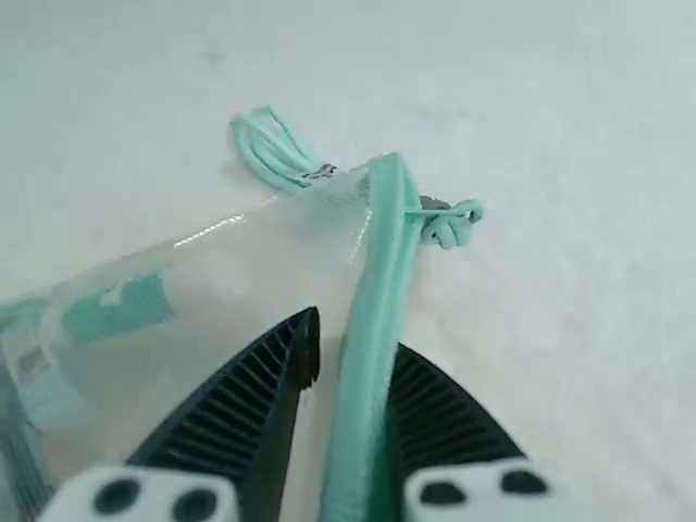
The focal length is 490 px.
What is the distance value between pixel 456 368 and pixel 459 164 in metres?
0.101

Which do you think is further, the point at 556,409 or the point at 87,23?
the point at 87,23

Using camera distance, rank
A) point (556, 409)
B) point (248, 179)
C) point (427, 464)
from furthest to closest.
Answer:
point (248, 179), point (556, 409), point (427, 464)

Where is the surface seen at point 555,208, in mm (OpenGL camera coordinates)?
(90, 25, -227)

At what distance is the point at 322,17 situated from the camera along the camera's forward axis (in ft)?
0.961

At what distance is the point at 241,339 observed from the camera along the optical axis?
0.208m

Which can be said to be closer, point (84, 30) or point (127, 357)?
point (127, 357)

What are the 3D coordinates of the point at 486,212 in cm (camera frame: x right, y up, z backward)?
(6.0, 2.3, -23.0)

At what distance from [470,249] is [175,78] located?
19.6cm

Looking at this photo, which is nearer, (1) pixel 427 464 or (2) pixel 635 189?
(1) pixel 427 464

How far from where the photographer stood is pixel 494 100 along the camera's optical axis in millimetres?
256

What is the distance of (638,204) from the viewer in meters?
0.223

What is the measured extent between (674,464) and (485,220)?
0.120 metres

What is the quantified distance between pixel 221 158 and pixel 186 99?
0.158 feet

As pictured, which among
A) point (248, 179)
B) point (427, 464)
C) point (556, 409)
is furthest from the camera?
point (248, 179)

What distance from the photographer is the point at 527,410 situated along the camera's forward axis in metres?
0.193

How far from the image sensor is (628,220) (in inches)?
8.70

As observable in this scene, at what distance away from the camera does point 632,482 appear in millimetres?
179

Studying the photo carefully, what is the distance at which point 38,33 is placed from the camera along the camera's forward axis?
315 millimetres

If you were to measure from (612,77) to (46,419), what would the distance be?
31.1 centimetres

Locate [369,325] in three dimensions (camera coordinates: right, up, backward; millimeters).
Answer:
(2, -17, -128)

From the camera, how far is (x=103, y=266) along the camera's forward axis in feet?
0.787

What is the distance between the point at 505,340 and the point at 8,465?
0.695ft
